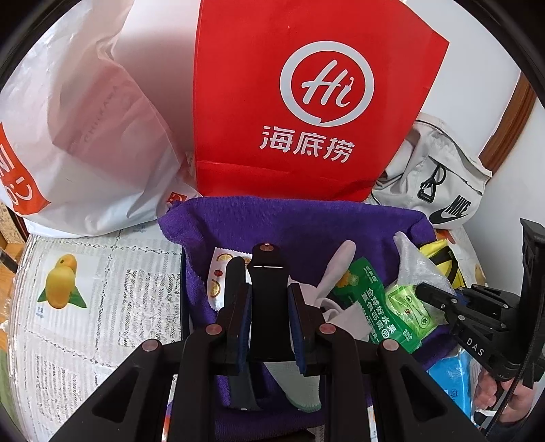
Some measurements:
Of the point at column 379, row 347 and the point at column 267, row 227, the camera is farther from the point at column 267, row 227.
The Euclidean distance from the point at column 349, row 330 to the point at column 267, row 227 measures 13 centimetres.
In this image, the depth of the point at column 349, row 330 is roughly 14 centimetres.
